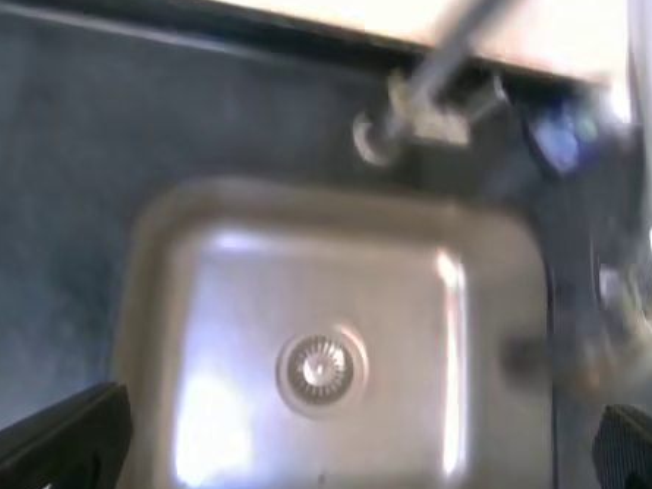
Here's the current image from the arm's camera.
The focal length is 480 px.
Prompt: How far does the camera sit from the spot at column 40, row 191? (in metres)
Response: 0.42

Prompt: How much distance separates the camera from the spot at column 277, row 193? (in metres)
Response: 0.47

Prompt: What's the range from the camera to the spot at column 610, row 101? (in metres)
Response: 0.45

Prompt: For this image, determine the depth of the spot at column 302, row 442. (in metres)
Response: 0.43

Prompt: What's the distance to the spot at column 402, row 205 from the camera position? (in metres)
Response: 0.50

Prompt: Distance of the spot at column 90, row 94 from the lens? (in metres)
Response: 0.44

